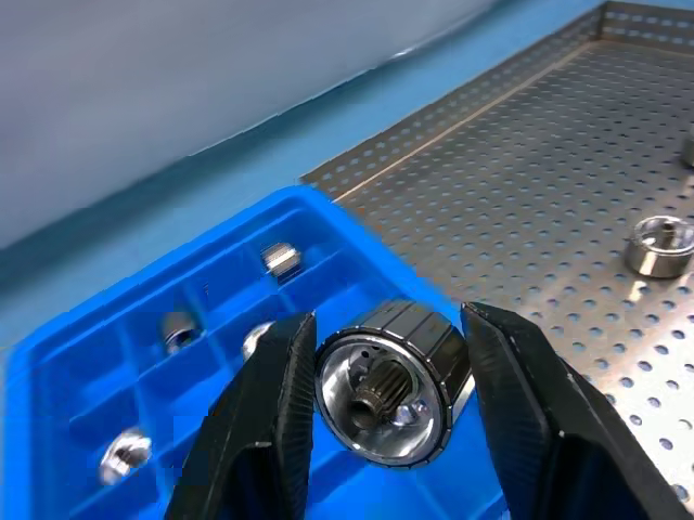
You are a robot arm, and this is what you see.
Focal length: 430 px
Operator: In terms of depth, which comes first from the camera: point 311,122 or the roller at pixel 393,379? Answer in JSON.
Robot: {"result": "roller at pixel 393,379"}
Operator: What's the as-the-crow-flies distance from the roller at pixel 393,379 to point 585,374 in centimeters? Answer in JSON.
Robot: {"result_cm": 23.0}
Operator: Depth of point 118,437 from the viewer in centimeters? Answer in JSON.
Robot: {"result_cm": 27.4}
Operator: Give me the depth of point 665,156. Give it in centimeters. Answer in JSON.
Robot: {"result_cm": 37.8}
Operator: Pick the farther one: point 585,374 or point 493,108. Answer in JSON.
Robot: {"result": "point 493,108"}
